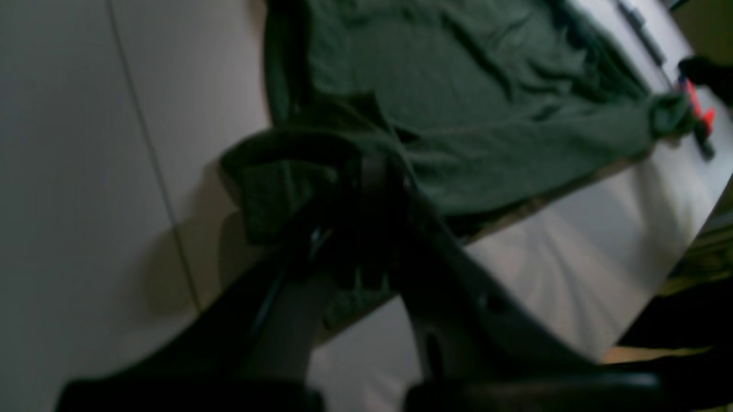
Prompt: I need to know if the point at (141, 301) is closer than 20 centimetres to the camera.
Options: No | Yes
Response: Yes

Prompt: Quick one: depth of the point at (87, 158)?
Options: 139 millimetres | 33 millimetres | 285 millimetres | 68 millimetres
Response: 139 millimetres

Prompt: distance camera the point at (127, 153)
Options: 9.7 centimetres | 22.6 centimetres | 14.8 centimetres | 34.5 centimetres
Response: 14.8 centimetres

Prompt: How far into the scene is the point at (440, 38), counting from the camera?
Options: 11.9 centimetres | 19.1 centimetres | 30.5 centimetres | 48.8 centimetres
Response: 30.5 centimetres

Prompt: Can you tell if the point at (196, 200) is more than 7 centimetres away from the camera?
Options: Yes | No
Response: Yes

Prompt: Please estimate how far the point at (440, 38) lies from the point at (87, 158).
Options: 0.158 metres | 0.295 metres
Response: 0.295 metres

